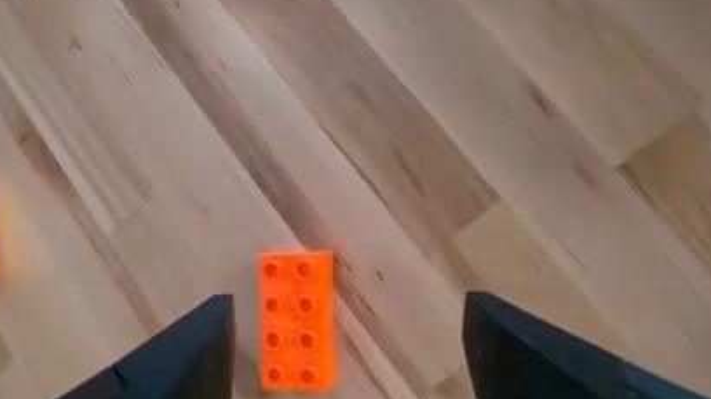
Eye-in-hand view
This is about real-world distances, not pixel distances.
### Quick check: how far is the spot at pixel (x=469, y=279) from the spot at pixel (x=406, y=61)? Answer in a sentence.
The Euclidean distance from the spot at pixel (x=469, y=279) to the spot at pixel (x=406, y=61) measures 0.110 m.

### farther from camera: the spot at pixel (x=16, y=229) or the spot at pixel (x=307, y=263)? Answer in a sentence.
In terms of distance to the camera, between the spot at pixel (x=16, y=229) and the spot at pixel (x=307, y=263) the larger belongs to the spot at pixel (x=16, y=229).

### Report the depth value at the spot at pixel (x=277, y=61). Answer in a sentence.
In camera coordinates, the spot at pixel (x=277, y=61) has a depth of 0.297 m.

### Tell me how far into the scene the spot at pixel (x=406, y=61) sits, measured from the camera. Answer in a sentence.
The distance between the lens and the spot at pixel (x=406, y=61) is 0.283 m.

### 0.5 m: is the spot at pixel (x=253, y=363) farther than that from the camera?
No

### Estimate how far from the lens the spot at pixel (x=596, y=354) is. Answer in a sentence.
The depth of the spot at pixel (x=596, y=354) is 0.079 m.

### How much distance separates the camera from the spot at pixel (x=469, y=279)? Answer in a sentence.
The depth at the spot at pixel (x=469, y=279) is 0.268 m.

